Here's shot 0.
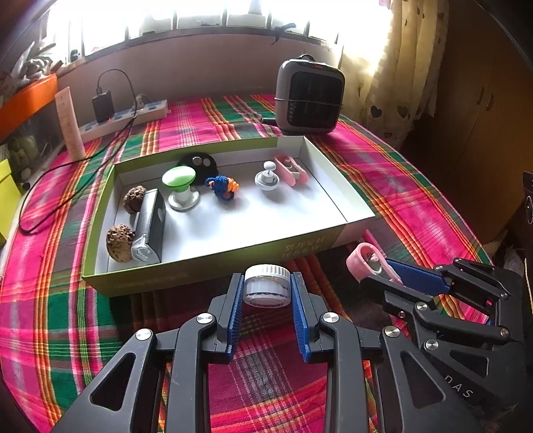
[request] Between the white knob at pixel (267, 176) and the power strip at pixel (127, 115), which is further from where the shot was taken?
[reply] That's the power strip.
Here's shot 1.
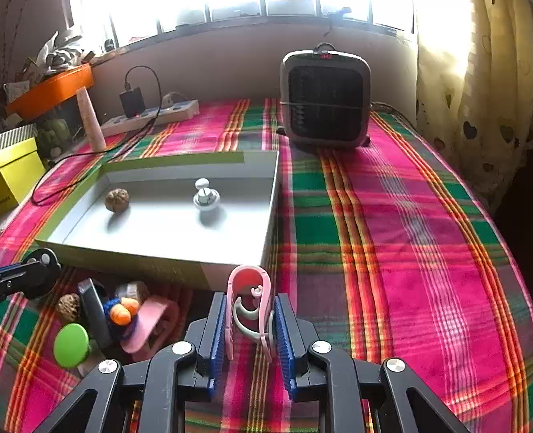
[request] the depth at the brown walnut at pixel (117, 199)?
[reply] Its depth is about 23.3 centimeters.
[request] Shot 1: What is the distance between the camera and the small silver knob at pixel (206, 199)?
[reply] Approximately 22.4 centimeters.
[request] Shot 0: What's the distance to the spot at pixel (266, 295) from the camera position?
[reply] About 10.3 centimeters.
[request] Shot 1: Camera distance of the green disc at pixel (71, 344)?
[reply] I'd say 10.4 centimeters.
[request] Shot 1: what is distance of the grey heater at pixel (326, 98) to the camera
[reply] 27.7 centimeters or so.
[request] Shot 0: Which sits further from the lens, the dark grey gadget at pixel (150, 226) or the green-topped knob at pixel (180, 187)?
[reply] That's the green-topped knob.
